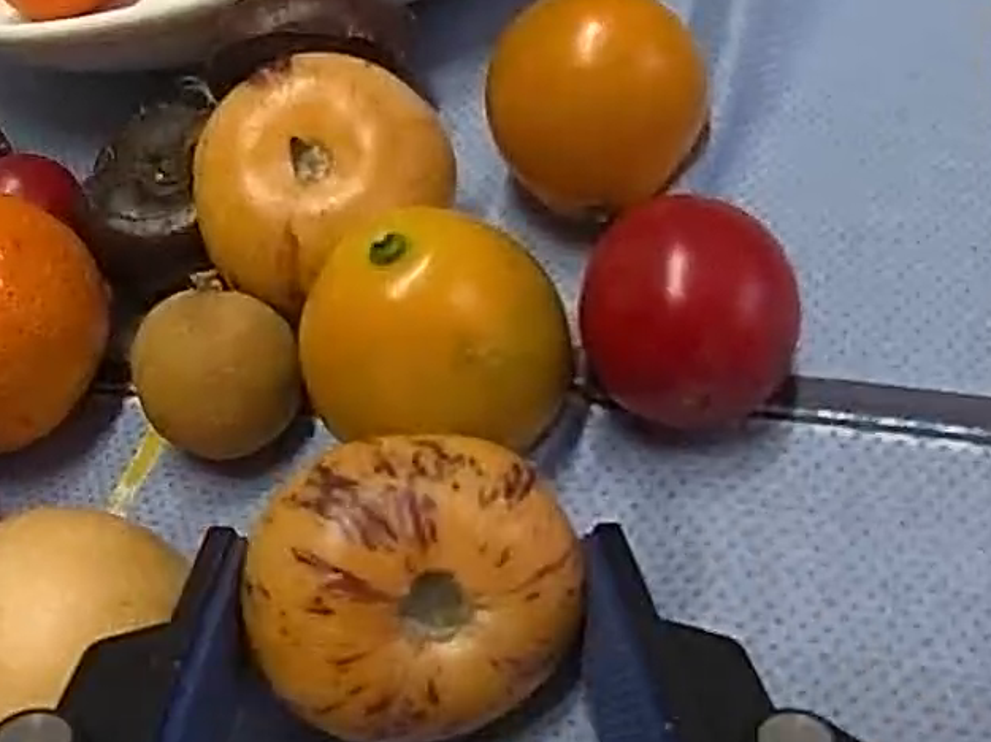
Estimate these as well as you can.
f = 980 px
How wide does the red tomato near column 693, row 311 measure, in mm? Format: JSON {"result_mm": 29}
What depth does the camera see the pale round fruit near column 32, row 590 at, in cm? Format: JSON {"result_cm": 11.7}
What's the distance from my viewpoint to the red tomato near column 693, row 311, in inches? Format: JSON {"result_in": 4.7}
